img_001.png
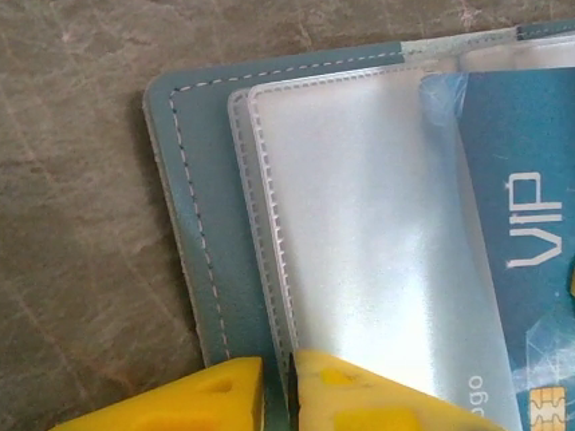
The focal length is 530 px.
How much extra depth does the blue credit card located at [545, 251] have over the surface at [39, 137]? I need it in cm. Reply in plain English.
The offset in depth of the blue credit card located at [545, 251] relative to the surface at [39, 137] is 3.3 centimeters.
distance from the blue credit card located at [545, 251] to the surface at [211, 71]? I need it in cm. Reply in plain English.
The straight-line distance between the blue credit card located at [545, 251] and the surface at [211, 71] is 7.9 centimeters.
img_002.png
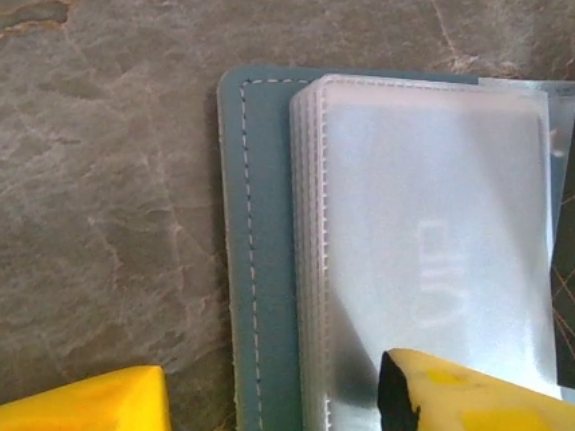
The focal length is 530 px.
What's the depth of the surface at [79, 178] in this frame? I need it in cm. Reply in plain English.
The range from the camera to the surface at [79, 178] is 9.0 centimeters.
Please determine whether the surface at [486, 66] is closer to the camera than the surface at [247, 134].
no
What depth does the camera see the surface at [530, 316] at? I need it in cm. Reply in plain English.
As far as I can tell, the surface at [530, 316] is 11.4 centimeters from the camera.
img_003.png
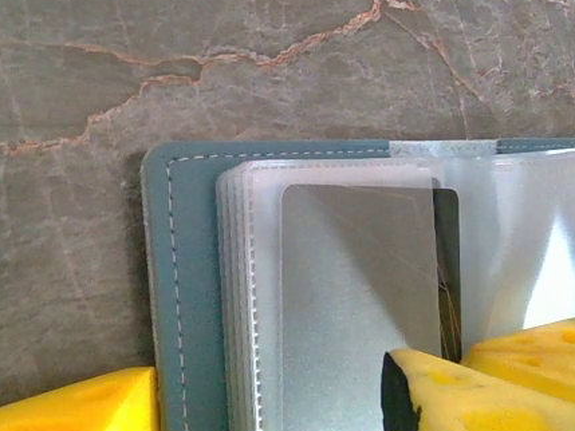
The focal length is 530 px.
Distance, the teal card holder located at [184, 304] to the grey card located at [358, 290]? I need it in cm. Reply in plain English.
distance from the teal card holder located at [184, 304] to the grey card located at [358, 290] is roughly 3.9 centimeters
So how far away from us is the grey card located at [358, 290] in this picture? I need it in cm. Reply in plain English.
The camera sees the grey card located at [358, 290] at a depth of 11.5 centimeters.
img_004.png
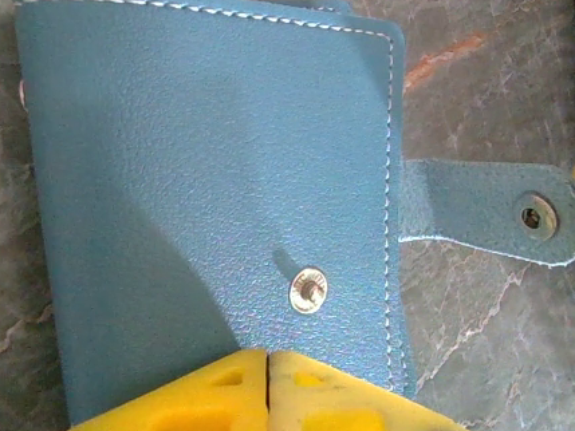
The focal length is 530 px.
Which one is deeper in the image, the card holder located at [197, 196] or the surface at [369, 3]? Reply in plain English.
Of the two, the surface at [369, 3] and the card holder located at [197, 196], the farther is the surface at [369, 3].
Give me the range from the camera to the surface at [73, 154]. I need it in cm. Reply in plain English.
The surface at [73, 154] sits 7.6 centimeters from the camera.
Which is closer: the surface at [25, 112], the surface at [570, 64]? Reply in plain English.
Of the surface at [25, 112] and the surface at [570, 64], nearest the camera position is the surface at [25, 112].
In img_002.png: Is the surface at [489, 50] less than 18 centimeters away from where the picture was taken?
yes
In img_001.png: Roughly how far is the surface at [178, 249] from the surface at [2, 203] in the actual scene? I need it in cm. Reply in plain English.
The estimated distance from the surface at [2, 203] to the surface at [178, 249] is 2.9 centimeters.
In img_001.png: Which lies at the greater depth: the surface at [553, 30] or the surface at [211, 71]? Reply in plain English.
Of the surface at [553, 30] and the surface at [211, 71], the more remote from the camera is the surface at [553, 30].
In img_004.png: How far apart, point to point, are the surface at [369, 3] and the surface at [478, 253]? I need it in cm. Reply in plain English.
The estimated distance from the surface at [478, 253] to the surface at [369, 3] is 8.8 centimeters.
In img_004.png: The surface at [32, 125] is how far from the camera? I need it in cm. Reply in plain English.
From the lens, the surface at [32, 125] is about 7.7 centimeters away.
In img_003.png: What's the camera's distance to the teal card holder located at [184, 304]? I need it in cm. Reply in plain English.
The camera sees the teal card holder located at [184, 304] at a depth of 9.6 centimeters.
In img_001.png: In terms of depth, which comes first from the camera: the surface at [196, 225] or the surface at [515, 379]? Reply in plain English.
Of the surface at [515, 379] and the surface at [196, 225], the one nearer the lens is the surface at [196, 225].
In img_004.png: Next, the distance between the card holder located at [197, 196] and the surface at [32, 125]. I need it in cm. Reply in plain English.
The direct distance between the card holder located at [197, 196] and the surface at [32, 125] works out to 2.7 centimeters.
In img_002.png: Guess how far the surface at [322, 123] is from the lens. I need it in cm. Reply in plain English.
The surface at [322, 123] has a depth from the camera of 9.6 centimeters.
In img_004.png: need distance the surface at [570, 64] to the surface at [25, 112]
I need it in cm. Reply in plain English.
The actual distance between the surface at [570, 64] and the surface at [25, 112] is close to 22.2 centimeters.
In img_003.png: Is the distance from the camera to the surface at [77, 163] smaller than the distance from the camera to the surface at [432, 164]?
yes
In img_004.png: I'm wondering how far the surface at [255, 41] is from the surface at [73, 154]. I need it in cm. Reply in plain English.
From the surface at [73, 154] to the surface at [255, 41] it is 3.6 centimeters.
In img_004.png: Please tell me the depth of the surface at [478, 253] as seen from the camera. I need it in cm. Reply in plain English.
Along the camera's viewing axis, the surface at [478, 253] is 17.5 centimeters out.
